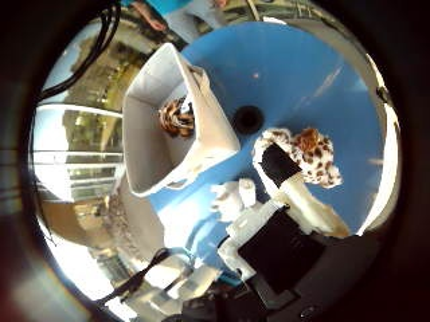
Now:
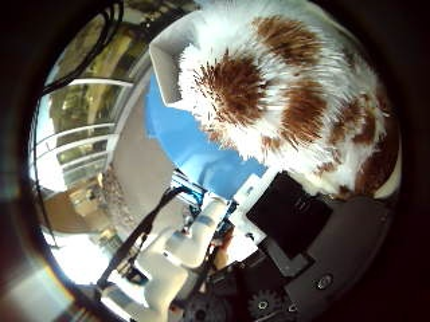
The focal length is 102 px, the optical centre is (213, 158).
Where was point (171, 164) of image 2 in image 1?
hidden
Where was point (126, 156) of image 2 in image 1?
hidden
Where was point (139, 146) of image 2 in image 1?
hidden
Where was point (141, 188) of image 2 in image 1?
[146, 220]
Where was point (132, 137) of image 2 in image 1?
hidden
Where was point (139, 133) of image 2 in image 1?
hidden
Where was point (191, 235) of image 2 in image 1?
[177, 295]
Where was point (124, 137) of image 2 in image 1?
[132, 168]
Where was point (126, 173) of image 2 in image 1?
[133, 203]
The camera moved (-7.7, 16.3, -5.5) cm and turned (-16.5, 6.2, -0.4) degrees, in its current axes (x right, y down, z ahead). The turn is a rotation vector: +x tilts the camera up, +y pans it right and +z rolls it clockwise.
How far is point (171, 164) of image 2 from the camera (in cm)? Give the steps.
Same point in image 1: hidden, so can't triangulate
Estimated depth ≈ 152.3 cm
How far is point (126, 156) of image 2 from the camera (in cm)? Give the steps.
Same point in image 1: hidden, so can't triangulate
Estimated depth ≈ 204.3 cm
